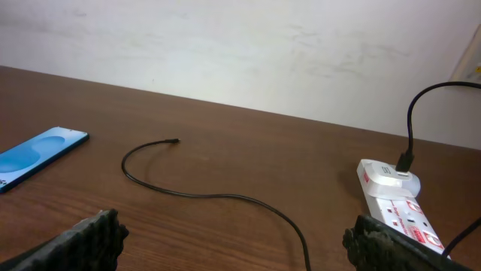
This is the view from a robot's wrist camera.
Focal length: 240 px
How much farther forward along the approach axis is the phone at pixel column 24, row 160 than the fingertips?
about 233mm

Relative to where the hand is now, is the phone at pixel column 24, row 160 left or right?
left

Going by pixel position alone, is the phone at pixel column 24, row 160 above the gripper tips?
yes

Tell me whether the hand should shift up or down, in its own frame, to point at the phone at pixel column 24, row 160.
down

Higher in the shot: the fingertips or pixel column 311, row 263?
the fingertips

